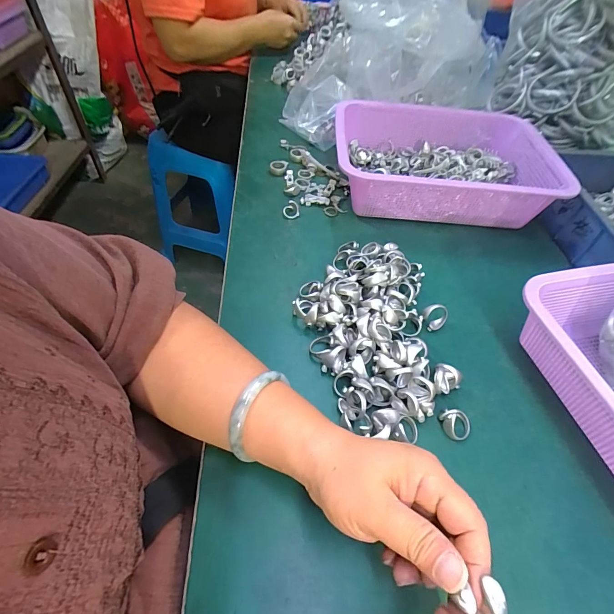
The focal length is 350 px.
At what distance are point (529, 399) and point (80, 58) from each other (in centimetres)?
169.4

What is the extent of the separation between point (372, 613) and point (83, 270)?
0.960 feet

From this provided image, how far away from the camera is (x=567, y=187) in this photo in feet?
1.401

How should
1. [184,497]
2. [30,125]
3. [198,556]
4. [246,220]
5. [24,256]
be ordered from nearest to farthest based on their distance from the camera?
[24,256] < [198,556] < [184,497] < [246,220] < [30,125]

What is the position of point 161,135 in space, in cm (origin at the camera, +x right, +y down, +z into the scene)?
(-41.5, -48.9, 100.3)

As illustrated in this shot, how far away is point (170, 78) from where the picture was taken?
33.31 inches

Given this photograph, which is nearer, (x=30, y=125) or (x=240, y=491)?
(x=240, y=491)

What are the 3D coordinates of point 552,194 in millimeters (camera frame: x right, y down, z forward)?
(298, -136, 425)

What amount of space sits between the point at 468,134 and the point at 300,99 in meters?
0.312

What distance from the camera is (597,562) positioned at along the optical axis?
0.834 feet

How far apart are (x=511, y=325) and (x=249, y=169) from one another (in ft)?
1.369

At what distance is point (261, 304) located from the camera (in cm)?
38.4

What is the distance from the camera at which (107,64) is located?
1498 millimetres

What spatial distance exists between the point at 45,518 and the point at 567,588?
0.326m

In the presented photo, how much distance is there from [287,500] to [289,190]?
40.0cm

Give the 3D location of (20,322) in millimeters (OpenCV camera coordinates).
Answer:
(-147, 8, 180)

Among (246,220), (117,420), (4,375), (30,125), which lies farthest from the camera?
(30,125)

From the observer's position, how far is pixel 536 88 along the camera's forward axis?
0.573 meters

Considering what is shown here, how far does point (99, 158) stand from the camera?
1.594 metres

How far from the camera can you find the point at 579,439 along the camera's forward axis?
12.34 inches

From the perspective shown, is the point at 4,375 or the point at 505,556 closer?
the point at 4,375

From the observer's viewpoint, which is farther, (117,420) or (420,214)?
(420,214)

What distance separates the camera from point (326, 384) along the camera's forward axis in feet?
1.084
